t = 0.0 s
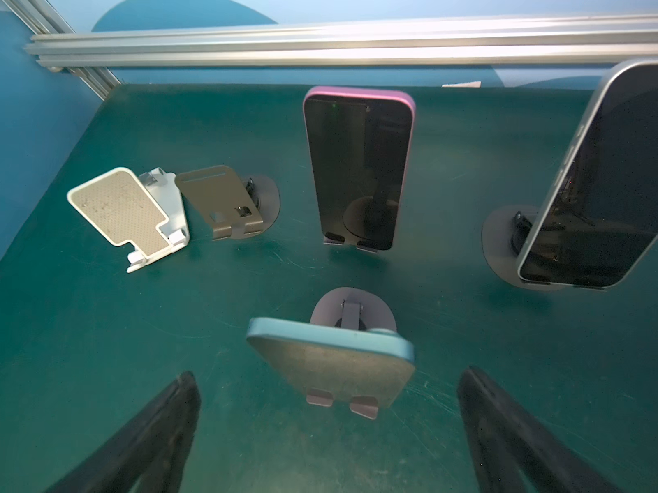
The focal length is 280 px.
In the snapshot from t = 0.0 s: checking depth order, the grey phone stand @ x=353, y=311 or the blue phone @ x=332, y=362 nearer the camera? blue phone
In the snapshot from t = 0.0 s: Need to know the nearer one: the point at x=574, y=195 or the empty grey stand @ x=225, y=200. point at x=574, y=195
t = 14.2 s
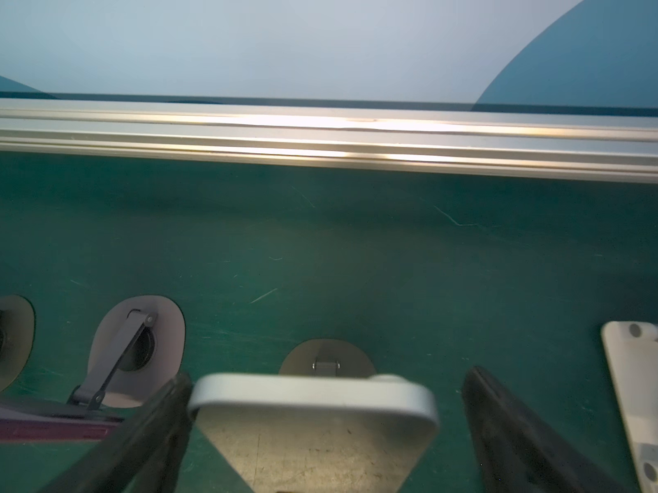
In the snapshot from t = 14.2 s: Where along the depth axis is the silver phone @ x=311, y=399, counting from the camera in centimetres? 7.4
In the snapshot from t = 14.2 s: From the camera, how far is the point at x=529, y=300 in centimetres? 23.9
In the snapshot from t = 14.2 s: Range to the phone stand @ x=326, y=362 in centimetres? 23.1
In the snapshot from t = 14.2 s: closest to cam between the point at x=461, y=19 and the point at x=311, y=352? point at x=461, y=19
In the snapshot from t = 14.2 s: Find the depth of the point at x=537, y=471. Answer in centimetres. 6.9
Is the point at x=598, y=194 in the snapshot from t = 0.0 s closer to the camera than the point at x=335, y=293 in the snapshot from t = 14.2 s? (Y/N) Y
